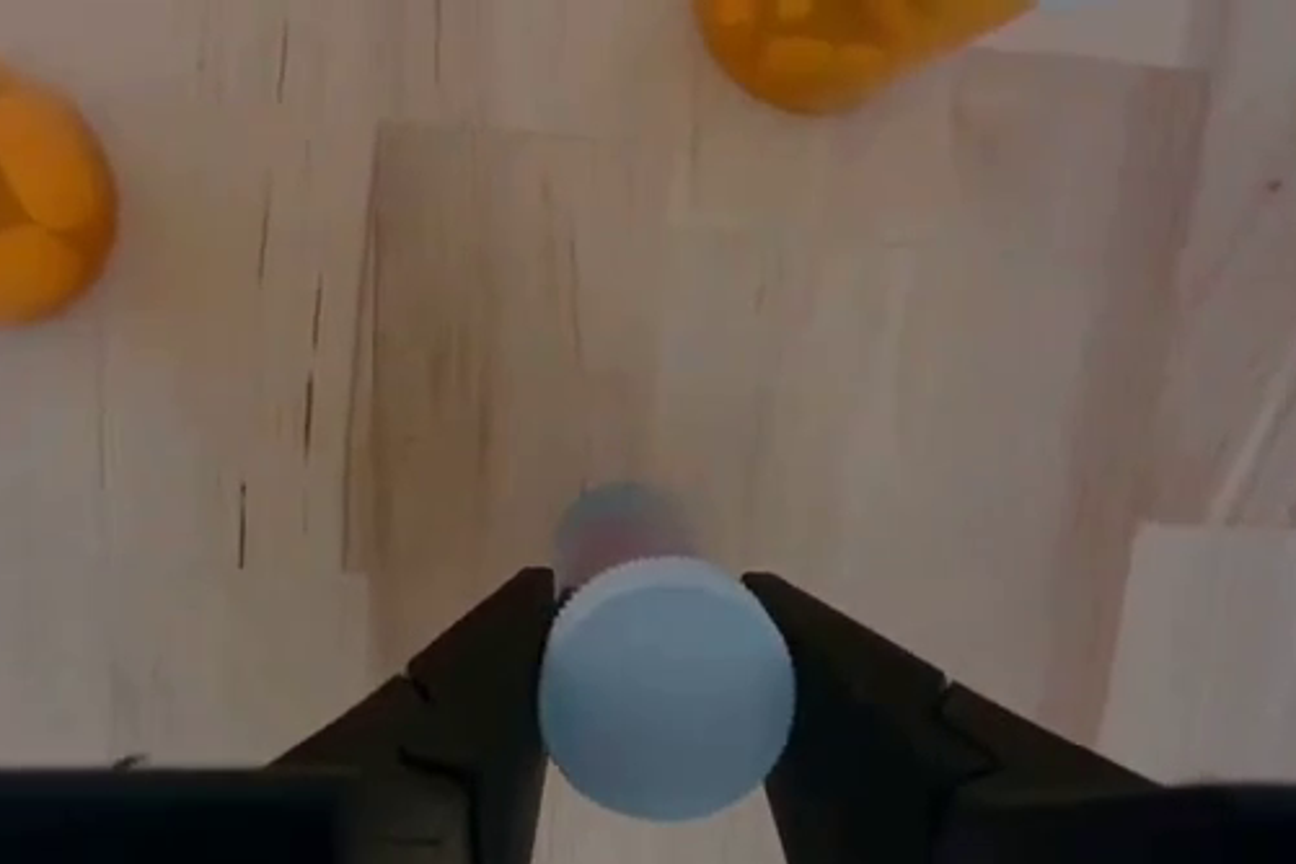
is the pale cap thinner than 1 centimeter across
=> no
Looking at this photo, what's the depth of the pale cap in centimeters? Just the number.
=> 8.1
